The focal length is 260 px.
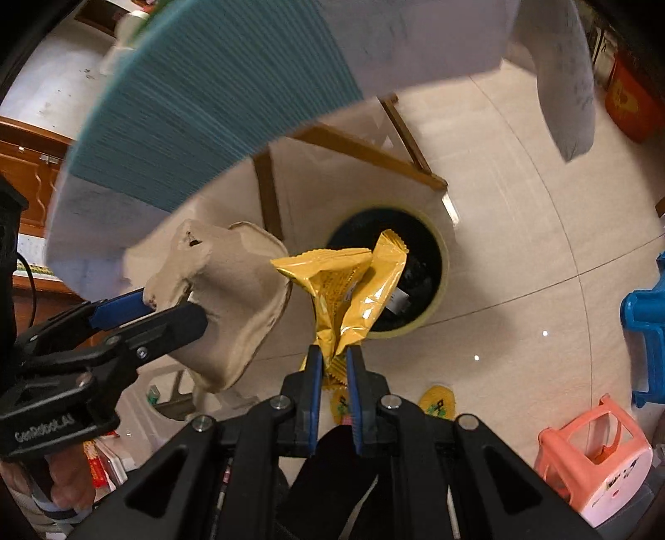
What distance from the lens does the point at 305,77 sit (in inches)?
4.96

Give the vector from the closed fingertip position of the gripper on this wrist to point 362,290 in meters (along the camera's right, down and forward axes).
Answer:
(0.014, -0.034, 0.003)

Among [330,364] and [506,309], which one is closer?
[330,364]

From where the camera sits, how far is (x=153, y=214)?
0.22 meters

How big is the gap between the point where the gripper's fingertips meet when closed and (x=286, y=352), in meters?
0.65

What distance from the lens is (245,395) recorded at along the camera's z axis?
0.79 meters

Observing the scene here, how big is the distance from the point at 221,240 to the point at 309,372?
0.08 meters

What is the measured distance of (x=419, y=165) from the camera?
0.48 meters

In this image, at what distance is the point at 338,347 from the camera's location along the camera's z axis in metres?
0.12

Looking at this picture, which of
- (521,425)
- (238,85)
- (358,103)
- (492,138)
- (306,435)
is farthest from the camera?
(492,138)

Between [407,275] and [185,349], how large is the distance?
1.802 ft

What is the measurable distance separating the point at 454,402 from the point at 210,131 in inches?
26.09

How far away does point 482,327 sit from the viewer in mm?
536

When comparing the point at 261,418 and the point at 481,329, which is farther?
the point at 481,329

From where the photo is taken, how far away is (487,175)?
0.55m

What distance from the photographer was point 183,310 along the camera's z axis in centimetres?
10.0

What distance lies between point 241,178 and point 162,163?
2.300 feet

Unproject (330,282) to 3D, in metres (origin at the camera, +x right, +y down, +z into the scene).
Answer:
(-0.001, -0.002, 0.119)

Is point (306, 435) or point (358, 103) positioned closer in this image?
point (306, 435)

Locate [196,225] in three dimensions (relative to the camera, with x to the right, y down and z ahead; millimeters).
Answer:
(-81, -36, 132)

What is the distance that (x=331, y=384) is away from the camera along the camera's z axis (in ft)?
0.42

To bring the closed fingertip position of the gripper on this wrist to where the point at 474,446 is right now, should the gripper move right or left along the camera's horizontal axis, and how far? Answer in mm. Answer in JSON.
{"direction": "right", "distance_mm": 38}

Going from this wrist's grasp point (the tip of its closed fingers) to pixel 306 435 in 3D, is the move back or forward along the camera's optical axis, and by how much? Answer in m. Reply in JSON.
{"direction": "back", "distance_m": 0.063}

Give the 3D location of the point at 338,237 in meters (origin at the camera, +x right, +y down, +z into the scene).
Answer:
(0.010, -0.091, 0.474)

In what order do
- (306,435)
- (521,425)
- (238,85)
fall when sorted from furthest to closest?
(521,425), (238,85), (306,435)

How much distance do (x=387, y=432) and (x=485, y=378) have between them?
23.87 inches
